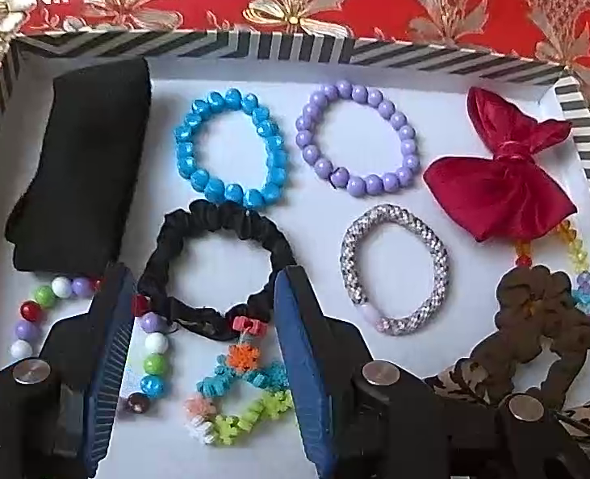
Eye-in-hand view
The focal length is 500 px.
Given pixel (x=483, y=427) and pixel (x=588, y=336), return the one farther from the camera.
pixel (x=588, y=336)
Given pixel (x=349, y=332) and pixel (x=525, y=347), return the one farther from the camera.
pixel (x=525, y=347)
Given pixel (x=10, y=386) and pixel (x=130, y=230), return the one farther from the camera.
pixel (x=130, y=230)
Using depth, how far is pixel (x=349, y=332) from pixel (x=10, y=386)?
6.4 centimeters
